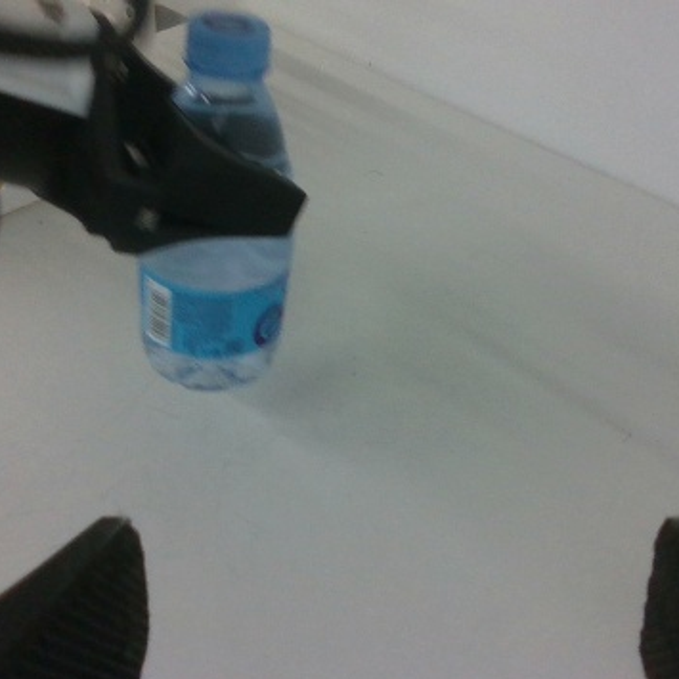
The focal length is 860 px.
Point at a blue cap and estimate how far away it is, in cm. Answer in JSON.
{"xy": [226, 35], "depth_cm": 30.3}
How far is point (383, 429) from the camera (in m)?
0.448
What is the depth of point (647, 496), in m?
0.421
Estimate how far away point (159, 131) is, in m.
0.301
